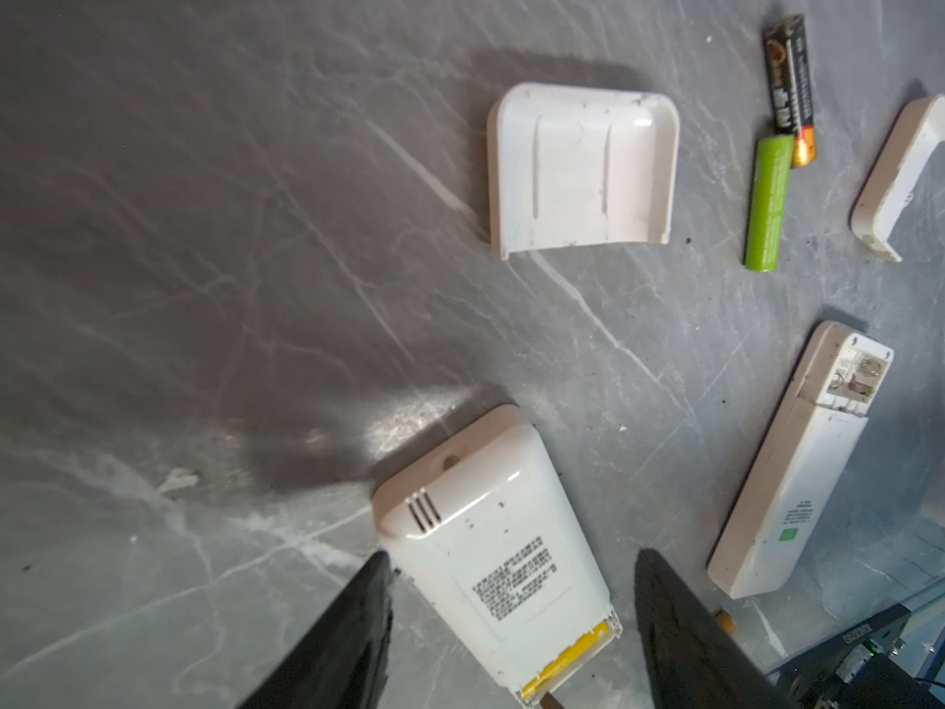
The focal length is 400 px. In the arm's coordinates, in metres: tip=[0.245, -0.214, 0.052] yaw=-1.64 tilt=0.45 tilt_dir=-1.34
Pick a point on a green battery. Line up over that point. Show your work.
Green battery: at (776, 149)
Spot straight below the gripper: (476, 508)
Gap right in the picture ≈ 0.113 m
Gap up in the picture ≈ 0.094 m
Picture right, in the arm's axes = (cos(yaw), sin(yaw)) = (cos(-1.64), sin(-1.64)) = (-0.069, -0.998)
Picture up, in the arm's axes = (-sin(yaw), cos(yaw)) = (0.998, -0.069)
Move = gap right * picture right + gap up * picture up = 0.113 * (-0.069, -0.998) + 0.094 * (0.998, -0.069) = (0.086, -0.119) m
Target = tip + move = (0.245, -0.214) + (0.086, -0.119) = (0.331, -0.333) m
Length of the move = sqrt(0.086^2 + (-0.119)^2) = 0.147 m
Lined up before moving (within 0.02 m)? 0.147 >= 0.02, so no
